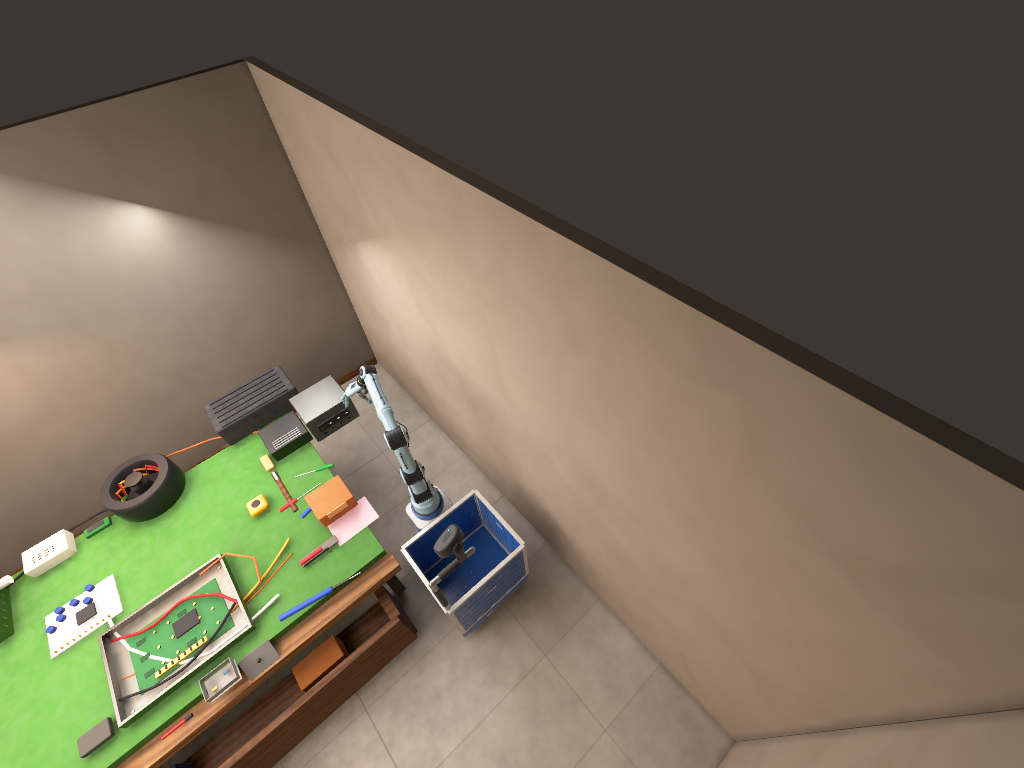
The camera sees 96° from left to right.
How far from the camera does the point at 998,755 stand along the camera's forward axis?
0.959 meters

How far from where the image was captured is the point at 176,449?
3.688 m

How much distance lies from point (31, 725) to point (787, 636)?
3346 mm

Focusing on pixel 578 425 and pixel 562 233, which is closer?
pixel 562 233

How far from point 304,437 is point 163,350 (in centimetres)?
121.1

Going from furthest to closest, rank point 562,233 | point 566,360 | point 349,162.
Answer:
1. point 349,162
2. point 566,360
3. point 562,233

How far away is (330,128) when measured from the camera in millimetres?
2204

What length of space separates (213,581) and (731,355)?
283.9cm

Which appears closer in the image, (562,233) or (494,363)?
(562,233)

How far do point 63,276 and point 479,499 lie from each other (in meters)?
2.712

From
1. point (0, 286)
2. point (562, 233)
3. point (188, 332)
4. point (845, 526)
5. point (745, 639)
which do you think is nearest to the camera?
point (845, 526)

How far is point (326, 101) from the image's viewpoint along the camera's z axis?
2122 millimetres

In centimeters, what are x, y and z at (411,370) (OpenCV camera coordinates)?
(-79.8, -10.7, 366.4)

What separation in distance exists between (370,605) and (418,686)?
0.608 metres

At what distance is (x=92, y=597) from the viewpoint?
2.527 meters

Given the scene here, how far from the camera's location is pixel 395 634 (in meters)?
2.718

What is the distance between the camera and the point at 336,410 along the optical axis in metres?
3.031

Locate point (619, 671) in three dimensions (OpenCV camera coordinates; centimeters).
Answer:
(65.2, 174.3, 279.9)

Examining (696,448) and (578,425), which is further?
(578,425)

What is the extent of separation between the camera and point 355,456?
12.800ft

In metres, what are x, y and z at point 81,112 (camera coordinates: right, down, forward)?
(-2.157, -1.361, 2.313)

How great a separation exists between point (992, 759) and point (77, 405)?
443.9cm

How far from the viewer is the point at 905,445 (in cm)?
87.4
